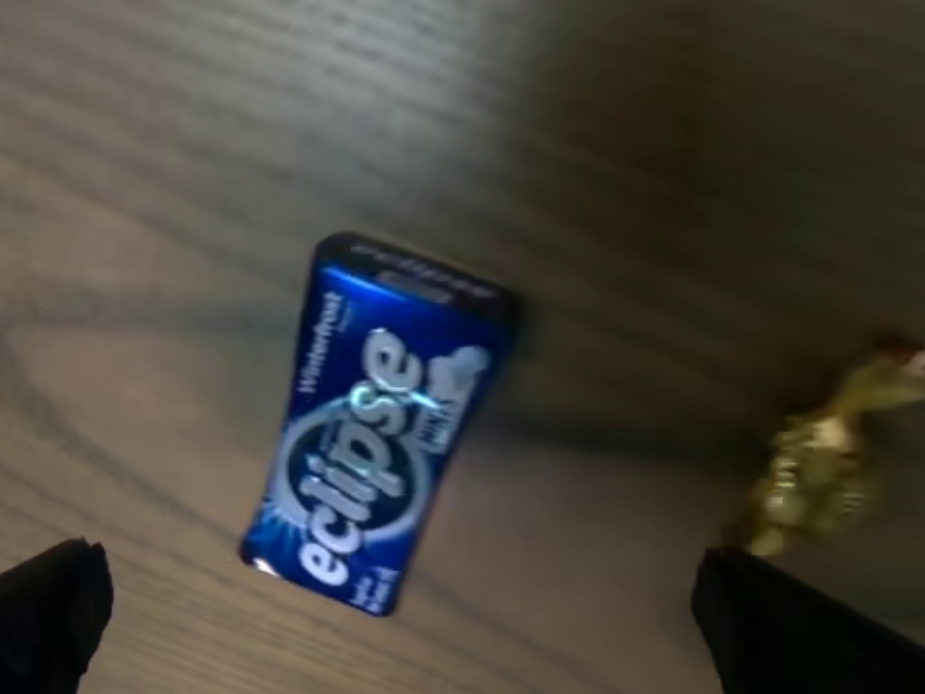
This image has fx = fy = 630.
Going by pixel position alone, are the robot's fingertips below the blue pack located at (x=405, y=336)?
Yes.
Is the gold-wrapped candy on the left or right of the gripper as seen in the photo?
Right.
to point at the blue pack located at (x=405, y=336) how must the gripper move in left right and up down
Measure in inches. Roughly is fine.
Left 0 in, up 1 in.
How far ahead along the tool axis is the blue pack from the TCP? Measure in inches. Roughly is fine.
1 in.
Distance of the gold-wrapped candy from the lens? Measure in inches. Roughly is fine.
5 in.
